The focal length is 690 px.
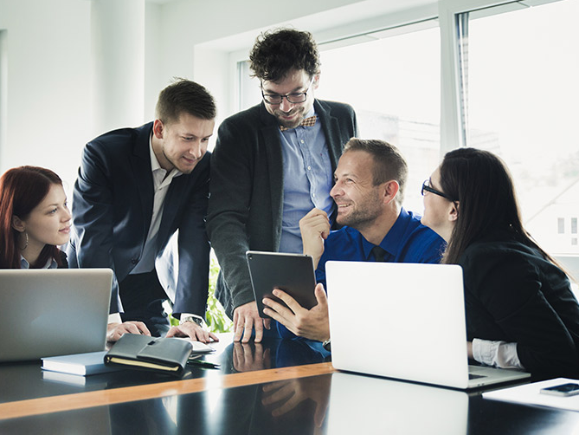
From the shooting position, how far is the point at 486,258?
1.93 meters

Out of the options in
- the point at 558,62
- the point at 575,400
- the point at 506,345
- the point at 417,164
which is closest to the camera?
the point at 575,400

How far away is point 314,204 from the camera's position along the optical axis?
111 inches

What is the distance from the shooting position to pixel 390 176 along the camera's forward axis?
2.74m

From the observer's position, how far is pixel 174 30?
5.31 m

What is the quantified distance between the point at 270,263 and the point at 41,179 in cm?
104

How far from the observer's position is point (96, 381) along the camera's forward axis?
1.60m

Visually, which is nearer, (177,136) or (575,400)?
(575,400)

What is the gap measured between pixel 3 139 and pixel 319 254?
9.07ft

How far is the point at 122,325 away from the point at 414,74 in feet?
8.50

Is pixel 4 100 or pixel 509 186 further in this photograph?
pixel 4 100

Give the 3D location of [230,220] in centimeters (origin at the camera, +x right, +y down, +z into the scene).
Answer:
(-23, 1, 265)

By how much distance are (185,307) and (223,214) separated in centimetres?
39

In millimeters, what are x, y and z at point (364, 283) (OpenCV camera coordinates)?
(186, 164, 1736)

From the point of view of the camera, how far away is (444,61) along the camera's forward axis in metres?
3.86

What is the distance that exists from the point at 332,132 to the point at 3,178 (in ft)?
4.30

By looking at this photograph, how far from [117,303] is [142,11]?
2740mm

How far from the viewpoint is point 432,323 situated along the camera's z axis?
63.5 inches

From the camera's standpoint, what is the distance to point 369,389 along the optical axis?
158 centimetres

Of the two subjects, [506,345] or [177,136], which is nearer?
[506,345]

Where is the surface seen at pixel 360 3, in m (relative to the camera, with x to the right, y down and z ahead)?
(0.41, -1.24, 4.06)

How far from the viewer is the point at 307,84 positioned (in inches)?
106

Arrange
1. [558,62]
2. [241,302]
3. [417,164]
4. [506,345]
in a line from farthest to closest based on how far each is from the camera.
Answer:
[417,164] > [558,62] > [241,302] > [506,345]
